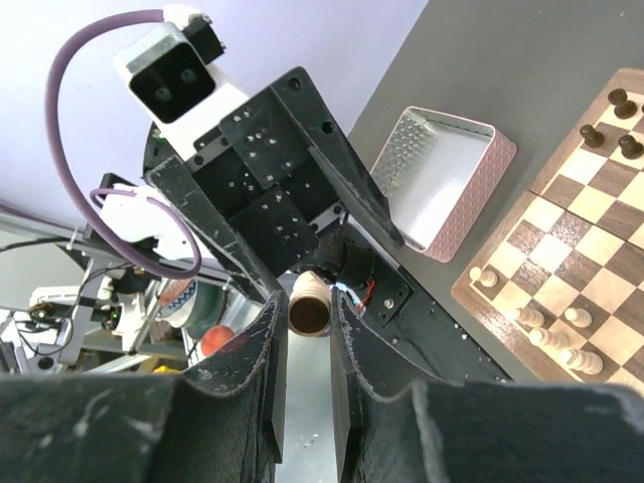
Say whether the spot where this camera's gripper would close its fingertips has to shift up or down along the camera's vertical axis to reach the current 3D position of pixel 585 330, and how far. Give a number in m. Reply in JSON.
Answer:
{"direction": "down", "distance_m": 0.056}

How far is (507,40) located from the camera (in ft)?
1.74

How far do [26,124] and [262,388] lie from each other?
73.0 centimetres

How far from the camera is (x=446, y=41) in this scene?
2.053ft

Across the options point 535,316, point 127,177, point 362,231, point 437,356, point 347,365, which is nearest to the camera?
point 347,365

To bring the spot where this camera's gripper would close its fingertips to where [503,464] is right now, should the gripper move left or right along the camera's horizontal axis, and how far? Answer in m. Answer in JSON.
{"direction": "right", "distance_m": 0.018}

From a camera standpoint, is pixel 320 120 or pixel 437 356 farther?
pixel 437 356

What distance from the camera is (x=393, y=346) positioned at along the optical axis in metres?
0.09

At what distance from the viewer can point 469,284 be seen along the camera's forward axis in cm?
44.8

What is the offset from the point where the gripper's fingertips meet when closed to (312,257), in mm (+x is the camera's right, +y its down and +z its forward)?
(-8, -4, 358)

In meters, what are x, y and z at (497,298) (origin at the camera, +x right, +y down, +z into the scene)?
(0.187, 0.057, 0.418)

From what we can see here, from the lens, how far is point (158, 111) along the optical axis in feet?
0.75

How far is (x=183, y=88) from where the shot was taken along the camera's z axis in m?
0.23

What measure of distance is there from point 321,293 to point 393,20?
738mm

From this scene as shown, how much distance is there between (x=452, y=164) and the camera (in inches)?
21.59

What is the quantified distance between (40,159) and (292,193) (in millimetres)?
606

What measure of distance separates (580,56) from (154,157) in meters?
0.47

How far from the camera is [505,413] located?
0.107 ft

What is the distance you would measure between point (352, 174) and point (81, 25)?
0.59m

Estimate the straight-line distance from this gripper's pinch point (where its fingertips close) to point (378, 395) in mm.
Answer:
88

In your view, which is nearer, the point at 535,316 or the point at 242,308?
the point at 535,316

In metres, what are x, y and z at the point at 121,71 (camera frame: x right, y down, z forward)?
(-0.108, -0.093, 0.211)

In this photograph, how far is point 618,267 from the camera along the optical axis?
1.114 feet

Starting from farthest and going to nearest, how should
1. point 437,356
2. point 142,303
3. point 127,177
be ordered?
point 142,303 > point 127,177 > point 437,356

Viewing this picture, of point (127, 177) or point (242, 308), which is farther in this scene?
point (242, 308)

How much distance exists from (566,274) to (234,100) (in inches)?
13.16

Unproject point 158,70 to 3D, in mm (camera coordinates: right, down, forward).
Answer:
(-89, -95, 214)
